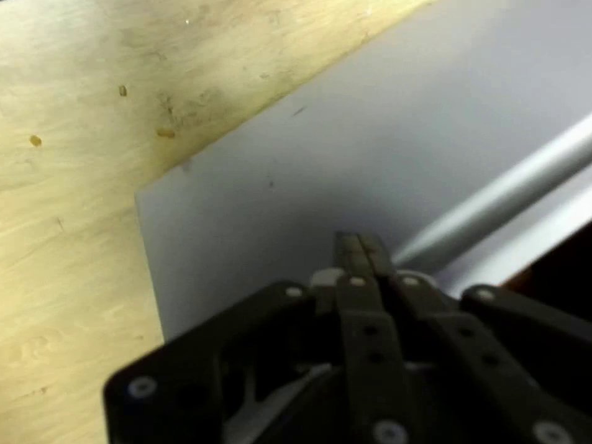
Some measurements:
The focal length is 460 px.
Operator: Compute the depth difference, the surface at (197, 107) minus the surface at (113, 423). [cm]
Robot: Just about 38.8 cm.
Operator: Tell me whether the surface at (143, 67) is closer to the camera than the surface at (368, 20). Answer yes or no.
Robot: Yes
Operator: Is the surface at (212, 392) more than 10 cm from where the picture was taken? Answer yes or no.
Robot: No
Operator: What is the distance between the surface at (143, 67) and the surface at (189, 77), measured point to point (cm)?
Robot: I'd say 4.4 cm.
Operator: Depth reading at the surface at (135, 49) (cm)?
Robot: 42.1 cm or so.
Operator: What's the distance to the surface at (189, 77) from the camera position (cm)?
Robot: Estimated at 44.9 cm.
